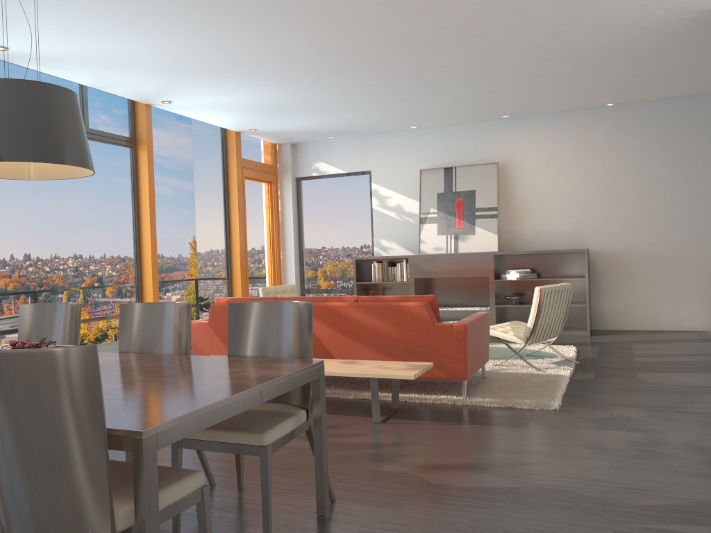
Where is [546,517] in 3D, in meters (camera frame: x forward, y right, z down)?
(2.70, 0.84, 1.13)

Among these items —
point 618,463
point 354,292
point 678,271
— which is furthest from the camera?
point 354,292

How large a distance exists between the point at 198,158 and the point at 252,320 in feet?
20.5

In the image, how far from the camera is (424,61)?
20.7ft

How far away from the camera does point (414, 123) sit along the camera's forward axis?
9260 mm

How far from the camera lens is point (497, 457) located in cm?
352

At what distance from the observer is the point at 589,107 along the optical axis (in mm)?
8634

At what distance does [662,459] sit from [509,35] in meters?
3.89

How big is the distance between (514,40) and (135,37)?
3.44 metres

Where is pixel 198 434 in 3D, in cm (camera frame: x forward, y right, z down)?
(260, -66, 73)

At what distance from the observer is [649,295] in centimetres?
853

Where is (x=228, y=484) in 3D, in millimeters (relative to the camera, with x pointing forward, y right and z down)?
(3238, -670, 1177)

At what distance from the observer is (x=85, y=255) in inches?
271

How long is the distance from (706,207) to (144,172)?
7337 millimetres

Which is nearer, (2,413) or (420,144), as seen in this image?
(2,413)

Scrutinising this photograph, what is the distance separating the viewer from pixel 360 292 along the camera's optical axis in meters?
9.64

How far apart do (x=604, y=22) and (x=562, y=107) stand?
10.6ft

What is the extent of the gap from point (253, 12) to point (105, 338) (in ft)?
13.7

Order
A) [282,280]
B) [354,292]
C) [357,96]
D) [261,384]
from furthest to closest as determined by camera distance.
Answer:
[282,280] > [354,292] > [357,96] > [261,384]

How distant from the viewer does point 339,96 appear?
757cm

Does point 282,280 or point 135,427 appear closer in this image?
point 135,427

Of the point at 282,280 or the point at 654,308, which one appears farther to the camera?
the point at 282,280

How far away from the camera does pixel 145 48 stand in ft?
18.5
